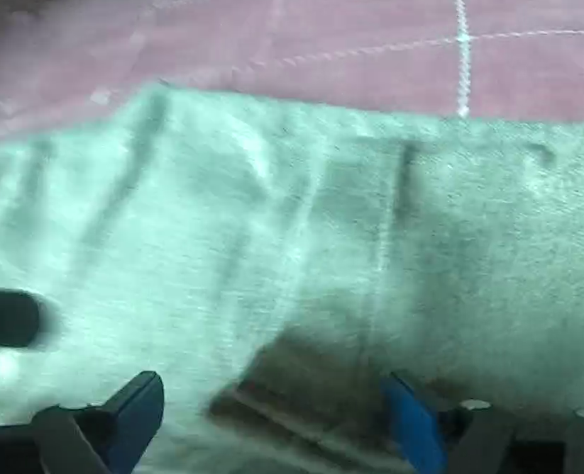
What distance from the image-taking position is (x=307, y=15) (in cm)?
42.1

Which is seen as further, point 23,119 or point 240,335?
point 23,119

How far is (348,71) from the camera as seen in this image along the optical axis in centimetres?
34.2

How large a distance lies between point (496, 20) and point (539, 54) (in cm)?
5.4

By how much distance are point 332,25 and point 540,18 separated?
0.161m

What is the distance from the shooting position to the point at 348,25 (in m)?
0.388

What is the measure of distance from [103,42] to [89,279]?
0.386m

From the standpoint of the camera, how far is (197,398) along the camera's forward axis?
20.6cm

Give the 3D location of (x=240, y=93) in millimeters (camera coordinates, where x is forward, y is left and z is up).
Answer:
(335, 33, 93)

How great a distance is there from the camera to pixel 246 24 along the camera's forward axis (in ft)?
1.469

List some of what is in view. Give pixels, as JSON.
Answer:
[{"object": "pants", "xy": [502, 259]}]

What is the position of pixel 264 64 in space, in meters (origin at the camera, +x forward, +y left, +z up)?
(0.387, 0.021, 0.131)

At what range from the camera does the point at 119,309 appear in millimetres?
258

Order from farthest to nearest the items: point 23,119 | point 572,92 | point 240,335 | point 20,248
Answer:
point 23,119 → point 20,248 → point 572,92 → point 240,335

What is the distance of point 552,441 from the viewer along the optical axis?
78 mm

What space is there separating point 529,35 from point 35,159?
15.32 inches

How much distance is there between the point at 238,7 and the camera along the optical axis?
0.483 m

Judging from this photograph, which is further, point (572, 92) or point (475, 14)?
point (475, 14)
